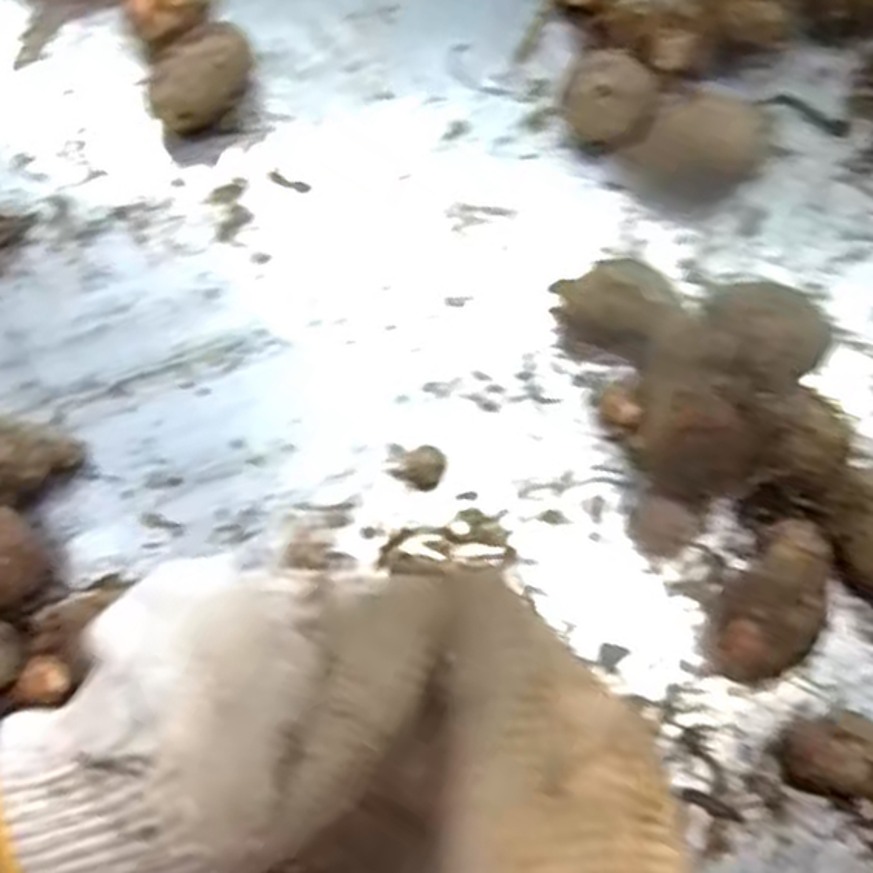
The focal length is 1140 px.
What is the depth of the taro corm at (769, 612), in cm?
49.2
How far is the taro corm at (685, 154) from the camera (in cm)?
57.2
